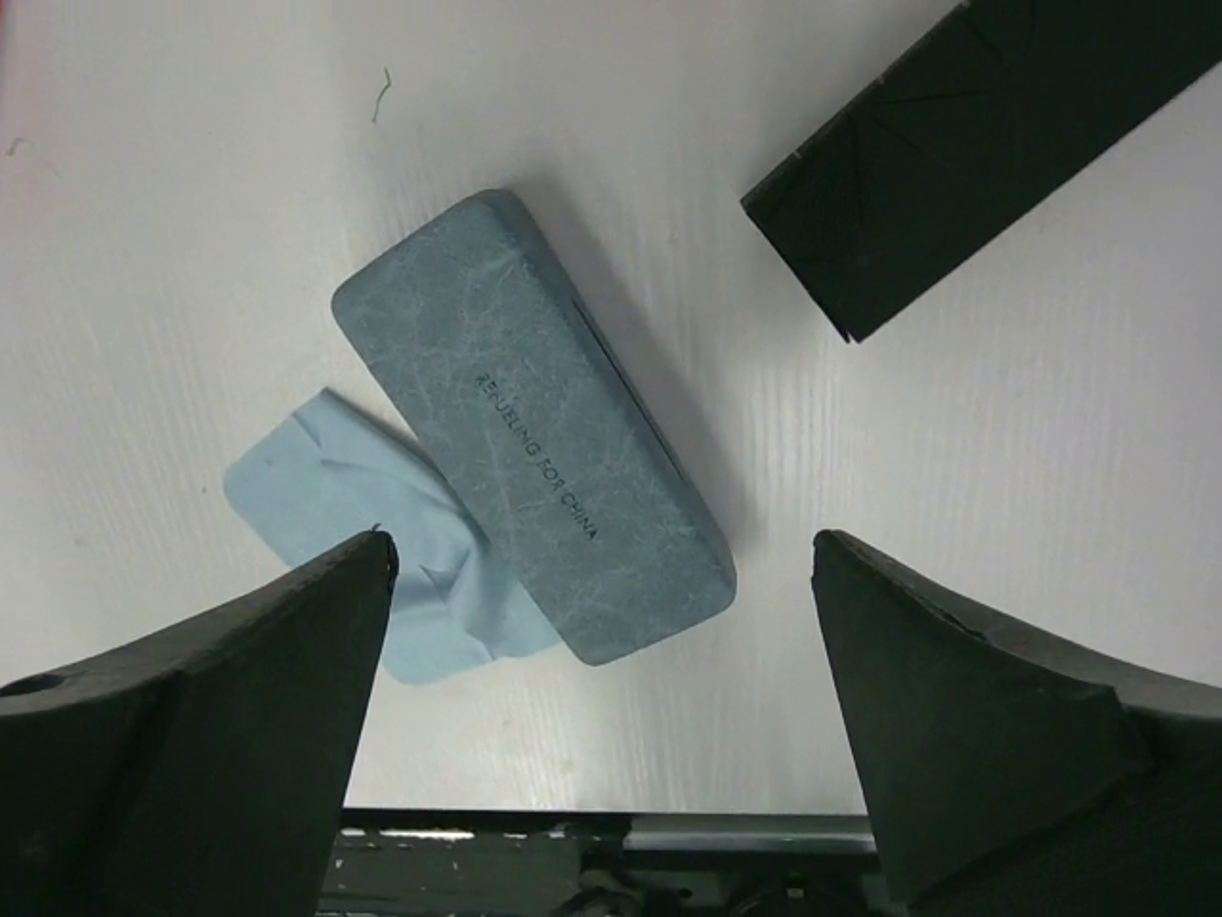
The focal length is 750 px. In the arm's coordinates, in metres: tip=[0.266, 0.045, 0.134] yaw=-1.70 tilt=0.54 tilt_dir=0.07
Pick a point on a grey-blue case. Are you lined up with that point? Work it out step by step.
Grey-blue case: pixel (537, 449)
Where the gripper would land: (639, 408)
Error right in the image ~ -0.032 m
Error up in the image ~ -0.013 m
Image right, in the arm's axes = (cos(yaw), sin(yaw)) = (cos(-1.70), sin(-1.70)) = (-0.129, -0.992)
Image up, in the arm's axes = (-sin(yaw), cos(yaw)) = (0.992, -0.129)
Move = error right * image right + error up * image up = -0.032 * (-0.129, -0.992) + (-0.013) * (0.992, -0.129) = (-0.009, 0.033) m
Goal = tip + move = (0.266, 0.045) + (-0.009, 0.033) = (0.257, 0.078) m
Distance to move = sqrt((-0.009)**2 + 0.033**2) = 0.034 m
Lined up (within 0.02 m)? 0.034 >= 0.02, so no
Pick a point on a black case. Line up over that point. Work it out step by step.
Black case: pixel (974, 155)
Where the gripper would land: (639, 408)
Error right in the image ~ 0.089 m
Error up in the image ~ 0.076 m
Image right, in the arm's axes = (cos(yaw), sin(yaw)) = (cos(-1.70), sin(-1.70)) = (-0.129, -0.992)
Image up, in the arm's axes = (-sin(yaw), cos(yaw)) = (0.992, -0.129)
Move = error right * image right + error up * image up = 0.089 * (-0.129, -0.992) + 0.076 * (0.992, -0.129) = (0.064, -0.098) m
Goal = tip + move = (0.266, 0.045) + (0.064, -0.098) = (0.330, -0.053) m
Distance to move = sqrt(0.064**2 + (-0.098)**2) = 0.117 m
Lined up to begin with (within 0.02 m)? 0.117 >= 0.02, so no
